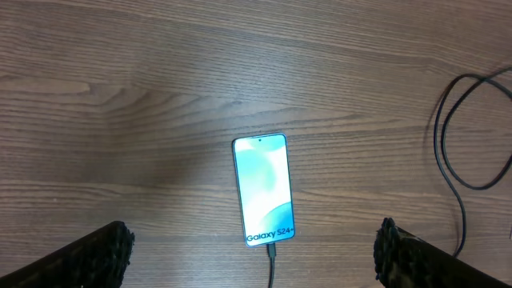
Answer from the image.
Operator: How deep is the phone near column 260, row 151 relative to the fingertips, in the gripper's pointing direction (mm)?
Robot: roughly 249 millimeters
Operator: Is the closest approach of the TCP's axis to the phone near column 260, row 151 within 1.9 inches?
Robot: no
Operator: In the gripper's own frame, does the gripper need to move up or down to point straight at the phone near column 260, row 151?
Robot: down
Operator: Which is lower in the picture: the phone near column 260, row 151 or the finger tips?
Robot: the finger tips
